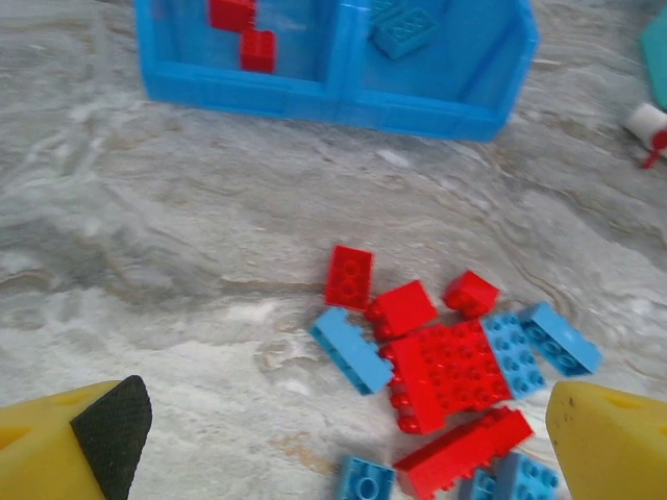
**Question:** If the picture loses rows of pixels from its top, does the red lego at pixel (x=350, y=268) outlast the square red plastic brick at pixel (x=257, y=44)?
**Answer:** yes

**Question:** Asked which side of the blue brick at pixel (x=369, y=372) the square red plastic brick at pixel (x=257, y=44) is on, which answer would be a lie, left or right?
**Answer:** right

